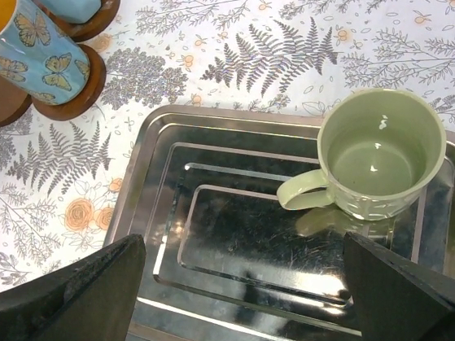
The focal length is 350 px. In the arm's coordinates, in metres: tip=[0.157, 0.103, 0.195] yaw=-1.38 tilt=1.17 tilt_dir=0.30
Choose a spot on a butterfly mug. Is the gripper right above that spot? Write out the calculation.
Butterfly mug: pixel (5, 32)
Going straight down, the gripper lands at: (299, 274)
Error right in the image ≈ -0.257 m
Error up in the image ≈ 0.226 m
Image right, in the arm's axes = (cos(yaw), sin(yaw)) = (cos(-1.38), sin(-1.38)) = (0.190, -0.982)
Image up, in the arm's axes = (-sin(yaw), cos(yaw)) = (0.982, 0.190)
Move = error right × image right + error up × image up = -0.257 × (0.190, -0.982) + 0.226 × (0.982, 0.190) = (0.173, 0.295) m
Target = tip + move = (0.157, 0.103) + (0.173, 0.295) = (0.330, 0.398) m
Distance to move = √(0.173² + 0.295²) = 0.342 m
Lined up (within 0.02 m)? 0.342 ≥ 0.02, so no
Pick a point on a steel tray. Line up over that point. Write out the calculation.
Steel tray: pixel (242, 313)
Going straight down, the gripper lands at: (299, 274)
Error right in the image ≈ -0.054 m
Error up in the image ≈ -0.034 m
Image right, in the arm's axes = (cos(yaw), sin(yaw)) = (cos(-1.38), sin(-1.38)) = (0.190, -0.982)
Image up, in the arm's axes = (-sin(yaw), cos(yaw)) = (0.982, 0.190)
Move = error right × image right + error up × image up = -0.054 × (0.190, -0.982) + (-0.034) × (0.982, 0.190) = (-0.044, 0.047) m
Target = tip + move = (0.157, 0.103) + (-0.044, 0.047) = (0.113, 0.150) m
Distance to move = √((-0.044)² + 0.047²) = 0.064 m
Lined up already (within 0.02 m)? 0.064 ≥ 0.02, so no
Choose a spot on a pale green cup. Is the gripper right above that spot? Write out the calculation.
Pale green cup: pixel (382, 134)
Going straight down, the gripper lands at: (299, 274)
Error right in the image ≈ 0.083 m
Error up in the image ≈ 0.120 m
Image right, in the arm's axes = (cos(yaw), sin(yaw)) = (cos(-1.38), sin(-1.38)) = (0.190, -0.982)
Image up, in the arm's axes = (-sin(yaw), cos(yaw)) = (0.982, 0.190)
Move = error right × image right + error up × image up = 0.083 × (0.190, -0.982) + 0.120 × (0.982, 0.190) = (0.134, -0.059) m
Target = tip + move = (0.157, 0.103) + (0.134, -0.059) = (0.291, 0.044) m
Distance to move = √(0.134² + (-0.059)²) = 0.146 m
Lined up (within 0.02 m)? 0.146 ≥ 0.02, so no
